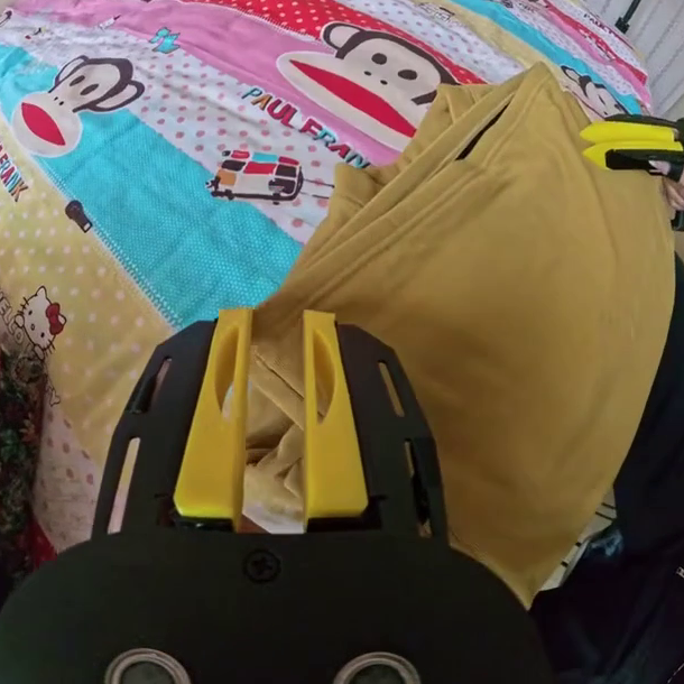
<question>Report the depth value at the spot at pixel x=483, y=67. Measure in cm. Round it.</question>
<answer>32cm</answer>
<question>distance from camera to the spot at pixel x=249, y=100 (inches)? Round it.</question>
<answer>11in</answer>
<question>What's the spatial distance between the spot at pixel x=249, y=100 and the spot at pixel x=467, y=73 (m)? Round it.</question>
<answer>0.29m</answer>
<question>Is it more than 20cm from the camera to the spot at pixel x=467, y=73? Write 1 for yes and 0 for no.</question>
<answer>1</answer>
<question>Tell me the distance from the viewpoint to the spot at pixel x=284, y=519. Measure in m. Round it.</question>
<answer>0.20m</answer>
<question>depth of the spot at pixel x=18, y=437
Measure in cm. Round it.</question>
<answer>16cm</answer>
